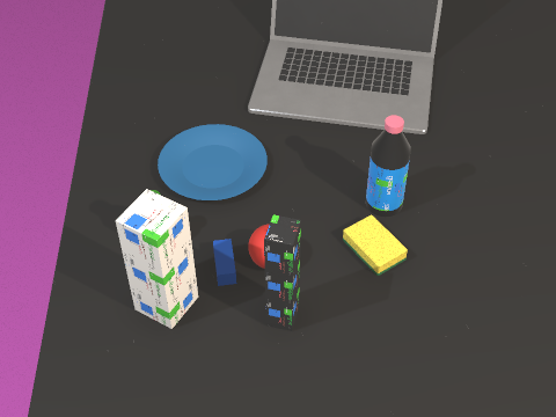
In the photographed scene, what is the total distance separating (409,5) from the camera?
5.451ft

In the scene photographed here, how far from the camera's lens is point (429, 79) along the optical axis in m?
1.649

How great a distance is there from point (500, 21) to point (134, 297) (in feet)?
3.471

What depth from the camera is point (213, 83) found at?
166.1 cm

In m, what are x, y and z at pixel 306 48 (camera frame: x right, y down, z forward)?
(0.060, -0.340, 1.721)

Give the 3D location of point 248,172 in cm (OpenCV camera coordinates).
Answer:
(-5.3, -6.6, 147.7)

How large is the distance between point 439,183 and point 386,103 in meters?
0.222

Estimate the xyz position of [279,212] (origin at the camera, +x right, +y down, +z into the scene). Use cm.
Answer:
(0.3, 0.7, 142.3)

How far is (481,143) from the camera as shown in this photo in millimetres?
1539

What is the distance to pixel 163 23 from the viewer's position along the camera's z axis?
180.3 centimetres

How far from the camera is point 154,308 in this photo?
1.246 metres

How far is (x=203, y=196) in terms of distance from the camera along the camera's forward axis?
142.9cm

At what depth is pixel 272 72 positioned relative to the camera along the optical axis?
166.6 centimetres

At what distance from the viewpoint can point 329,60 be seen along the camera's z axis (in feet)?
5.550

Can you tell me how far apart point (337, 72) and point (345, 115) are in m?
0.132
